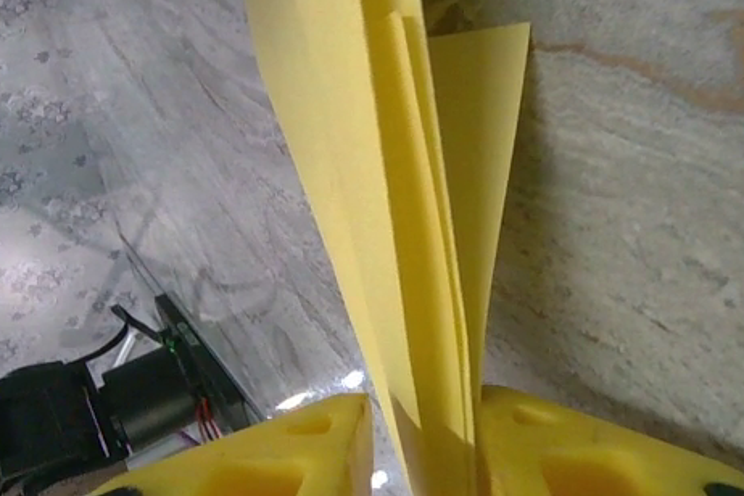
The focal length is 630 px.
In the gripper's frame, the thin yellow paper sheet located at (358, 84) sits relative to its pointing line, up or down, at 5 cm up.
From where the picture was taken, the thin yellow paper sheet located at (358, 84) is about 8 cm away.
